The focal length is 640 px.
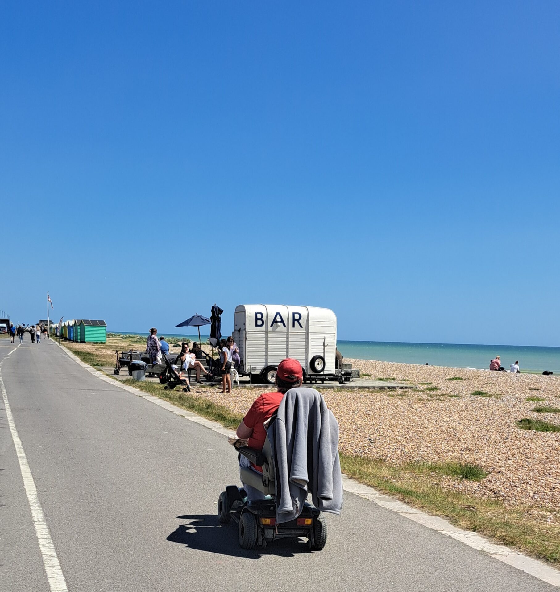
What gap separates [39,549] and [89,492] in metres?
1.79

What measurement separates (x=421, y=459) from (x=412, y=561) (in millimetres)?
5285

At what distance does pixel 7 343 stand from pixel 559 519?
5643 cm

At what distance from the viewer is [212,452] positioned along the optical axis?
9.34m

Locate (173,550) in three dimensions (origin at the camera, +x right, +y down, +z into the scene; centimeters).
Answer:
(-83, 198, 494)

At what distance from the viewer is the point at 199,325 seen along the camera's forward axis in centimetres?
2541

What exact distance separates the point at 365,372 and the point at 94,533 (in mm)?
32813

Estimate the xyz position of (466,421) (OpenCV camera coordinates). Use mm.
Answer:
(4341, 2919, 14820)

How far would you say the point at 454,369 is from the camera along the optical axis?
40750 mm

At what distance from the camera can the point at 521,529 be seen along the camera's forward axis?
6039 millimetres

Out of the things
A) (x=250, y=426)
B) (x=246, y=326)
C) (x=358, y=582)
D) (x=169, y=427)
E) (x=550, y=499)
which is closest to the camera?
(x=358, y=582)

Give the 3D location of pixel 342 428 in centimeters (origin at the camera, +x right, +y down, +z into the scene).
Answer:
(129, 273, 1309)

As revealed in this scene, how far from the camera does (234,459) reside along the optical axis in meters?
8.89

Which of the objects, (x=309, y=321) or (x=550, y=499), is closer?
(x=550, y=499)

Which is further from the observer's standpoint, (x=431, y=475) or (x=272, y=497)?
(x=431, y=475)

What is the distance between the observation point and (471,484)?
27.6 ft

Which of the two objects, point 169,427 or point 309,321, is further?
point 309,321

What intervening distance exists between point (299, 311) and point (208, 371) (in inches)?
164

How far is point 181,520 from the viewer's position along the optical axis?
5773mm

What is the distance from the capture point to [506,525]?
6.09 metres

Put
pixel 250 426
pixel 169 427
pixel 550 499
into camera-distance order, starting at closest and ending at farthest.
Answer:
1. pixel 250 426
2. pixel 550 499
3. pixel 169 427

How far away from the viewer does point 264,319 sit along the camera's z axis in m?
22.2

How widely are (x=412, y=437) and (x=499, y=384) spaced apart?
1691 cm
